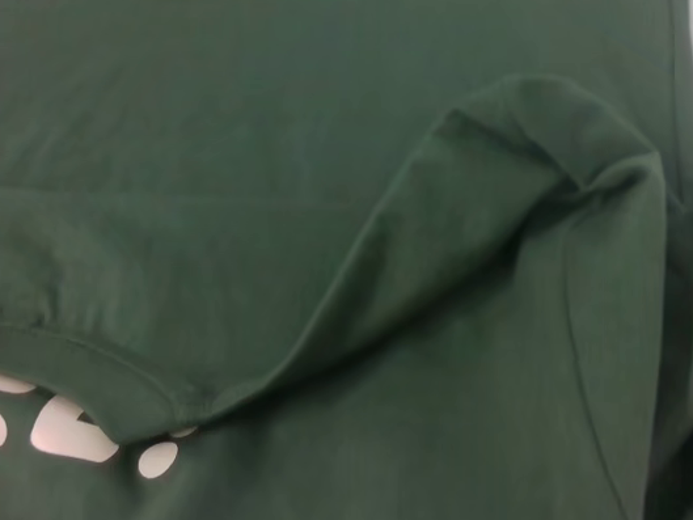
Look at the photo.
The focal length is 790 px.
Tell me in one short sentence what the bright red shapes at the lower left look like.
The shapes at the lower left are pale pinkish-white rather than red, and they look like rounded blobs.
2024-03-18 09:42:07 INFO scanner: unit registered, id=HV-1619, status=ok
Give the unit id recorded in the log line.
HV-1619
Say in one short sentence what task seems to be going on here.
A garment seems to be being handled, perhaps to fold or straighten it.
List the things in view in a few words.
green fabric garment, pale rounded shapes
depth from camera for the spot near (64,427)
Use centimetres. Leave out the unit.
25.6
